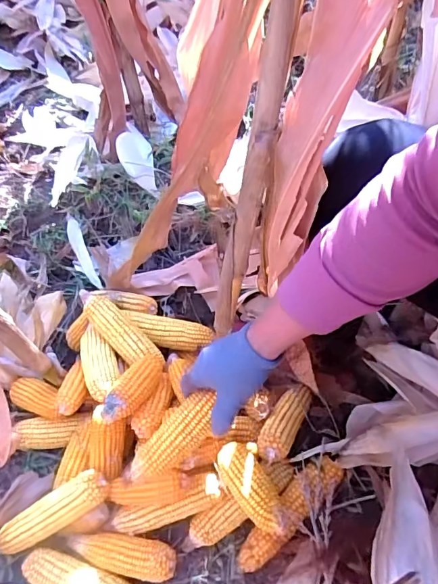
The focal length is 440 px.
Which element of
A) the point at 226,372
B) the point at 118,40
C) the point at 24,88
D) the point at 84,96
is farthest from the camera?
the point at 24,88

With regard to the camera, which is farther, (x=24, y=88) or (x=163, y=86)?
(x=24, y=88)

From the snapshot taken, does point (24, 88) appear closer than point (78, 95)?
No

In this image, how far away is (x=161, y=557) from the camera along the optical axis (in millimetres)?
599

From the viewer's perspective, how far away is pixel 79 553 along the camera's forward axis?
0.626 metres

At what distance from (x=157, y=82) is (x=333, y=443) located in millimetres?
841

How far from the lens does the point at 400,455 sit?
0.600m

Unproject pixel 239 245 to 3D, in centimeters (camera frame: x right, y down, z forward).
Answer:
(2.5, -5.7, 54.6)

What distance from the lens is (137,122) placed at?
1074mm

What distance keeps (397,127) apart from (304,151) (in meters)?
0.112

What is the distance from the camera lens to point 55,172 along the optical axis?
1.094 meters

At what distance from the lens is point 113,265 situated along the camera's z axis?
89.5cm

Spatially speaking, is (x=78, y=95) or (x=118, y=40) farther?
(x=78, y=95)

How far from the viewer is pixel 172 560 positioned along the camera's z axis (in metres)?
0.601

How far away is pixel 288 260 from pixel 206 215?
403mm

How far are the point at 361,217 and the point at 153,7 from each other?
1.288 meters

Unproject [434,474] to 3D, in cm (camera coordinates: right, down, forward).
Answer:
(31.9, 27.0, 65.5)

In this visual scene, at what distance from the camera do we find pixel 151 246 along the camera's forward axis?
0.700 metres

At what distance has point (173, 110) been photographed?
42.08 inches

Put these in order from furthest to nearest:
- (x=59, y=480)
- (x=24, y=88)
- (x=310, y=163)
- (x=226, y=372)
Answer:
(x=24, y=88) > (x=59, y=480) > (x=226, y=372) > (x=310, y=163)

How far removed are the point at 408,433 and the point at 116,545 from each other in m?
0.434

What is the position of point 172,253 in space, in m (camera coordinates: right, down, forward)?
(-0.094, -0.078, 0.891)

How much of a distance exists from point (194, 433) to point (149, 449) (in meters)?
0.057
